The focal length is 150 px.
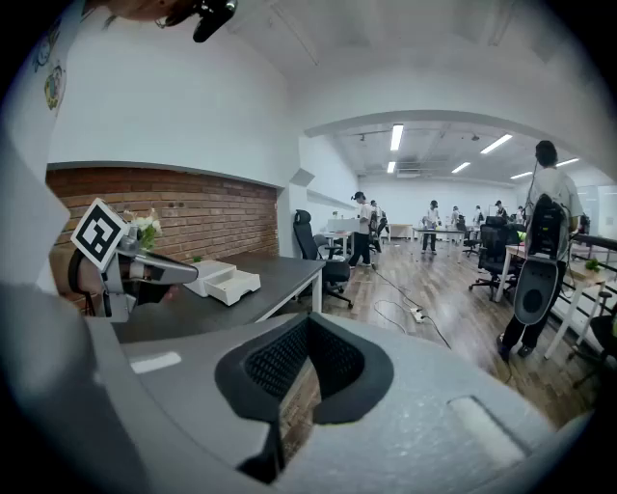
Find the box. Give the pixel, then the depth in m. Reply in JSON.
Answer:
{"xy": [224, 282], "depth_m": 0.615}

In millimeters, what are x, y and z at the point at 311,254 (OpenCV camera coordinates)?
(52, 154, 1723)

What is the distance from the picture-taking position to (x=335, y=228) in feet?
9.295

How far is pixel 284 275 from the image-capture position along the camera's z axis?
2.484ft

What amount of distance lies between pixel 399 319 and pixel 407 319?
8.4cm

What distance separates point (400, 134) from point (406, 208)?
3190 mm

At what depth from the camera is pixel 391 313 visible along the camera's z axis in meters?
1.399

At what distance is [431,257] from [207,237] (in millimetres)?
4530

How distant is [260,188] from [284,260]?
0.891 meters

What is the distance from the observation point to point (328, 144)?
2.823m

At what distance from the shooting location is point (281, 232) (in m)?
1.749

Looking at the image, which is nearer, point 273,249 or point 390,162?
point 273,249

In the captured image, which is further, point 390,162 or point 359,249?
point 390,162

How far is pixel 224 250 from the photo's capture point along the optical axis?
1126mm

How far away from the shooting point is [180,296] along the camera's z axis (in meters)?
0.493

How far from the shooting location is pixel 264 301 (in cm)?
50.6

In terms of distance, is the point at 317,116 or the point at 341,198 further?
the point at 341,198

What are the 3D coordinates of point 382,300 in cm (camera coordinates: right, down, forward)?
(95.0, 75.4, 166.5)
